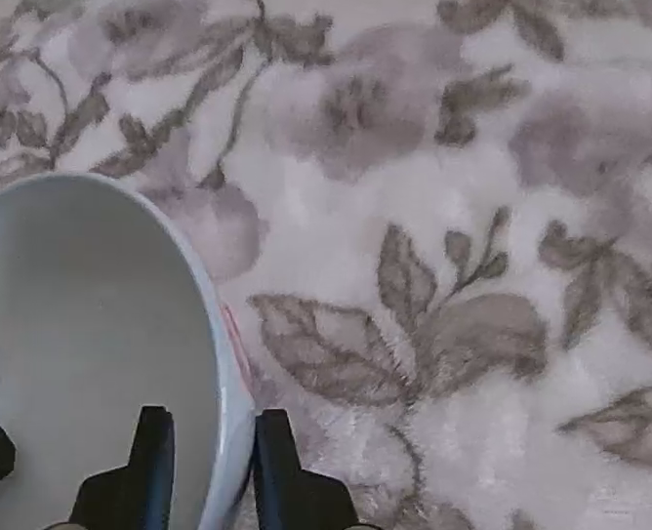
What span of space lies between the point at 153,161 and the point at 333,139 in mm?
73

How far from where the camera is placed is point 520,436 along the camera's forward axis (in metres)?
0.142

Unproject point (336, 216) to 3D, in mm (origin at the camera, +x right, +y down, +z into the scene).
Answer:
(3, -15, 185)

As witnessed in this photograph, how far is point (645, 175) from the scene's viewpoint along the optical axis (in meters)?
0.157

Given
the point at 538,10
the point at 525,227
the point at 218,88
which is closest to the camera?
the point at 525,227

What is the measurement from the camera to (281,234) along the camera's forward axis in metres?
0.189

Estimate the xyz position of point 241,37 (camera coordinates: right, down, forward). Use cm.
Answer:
(-3.2, -9.4, 23.3)

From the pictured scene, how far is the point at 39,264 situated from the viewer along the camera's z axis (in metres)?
0.144

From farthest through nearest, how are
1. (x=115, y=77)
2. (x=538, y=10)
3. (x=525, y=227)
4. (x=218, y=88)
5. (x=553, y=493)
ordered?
1. (x=115, y=77)
2. (x=218, y=88)
3. (x=538, y=10)
4. (x=525, y=227)
5. (x=553, y=493)

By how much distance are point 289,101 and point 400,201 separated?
0.061 meters

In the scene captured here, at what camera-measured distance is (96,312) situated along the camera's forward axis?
5.69 inches

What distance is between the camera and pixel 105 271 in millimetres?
140

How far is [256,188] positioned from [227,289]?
0.119ft

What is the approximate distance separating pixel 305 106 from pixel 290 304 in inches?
2.86

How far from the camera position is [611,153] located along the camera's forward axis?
0.163 m

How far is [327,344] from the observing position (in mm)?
169

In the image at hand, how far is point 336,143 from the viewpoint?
0.642 ft

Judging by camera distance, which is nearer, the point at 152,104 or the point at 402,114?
the point at 402,114

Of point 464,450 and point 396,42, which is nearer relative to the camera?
point 464,450

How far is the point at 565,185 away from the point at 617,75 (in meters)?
0.046

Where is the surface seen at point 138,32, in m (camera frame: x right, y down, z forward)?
(-0.086, -0.112, 0.261)

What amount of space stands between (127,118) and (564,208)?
0.176 m

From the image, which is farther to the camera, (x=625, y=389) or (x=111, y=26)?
(x=111, y=26)
